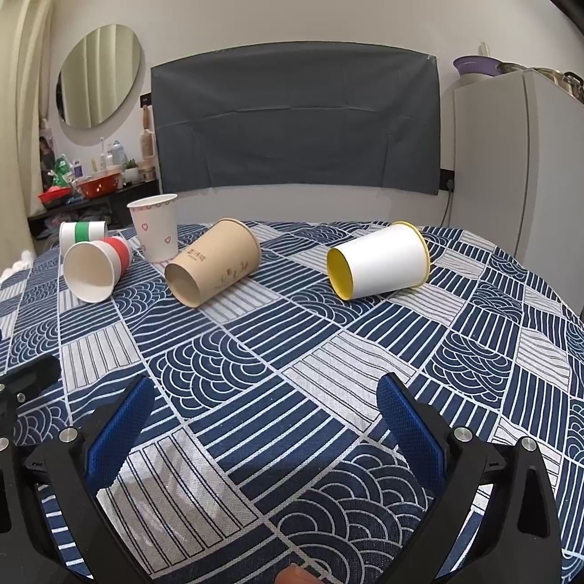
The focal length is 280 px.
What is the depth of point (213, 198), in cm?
106.9
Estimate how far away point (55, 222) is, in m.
0.971
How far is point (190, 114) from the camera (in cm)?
89.6
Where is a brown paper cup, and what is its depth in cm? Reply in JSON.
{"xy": [226, 254], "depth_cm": 26.1}
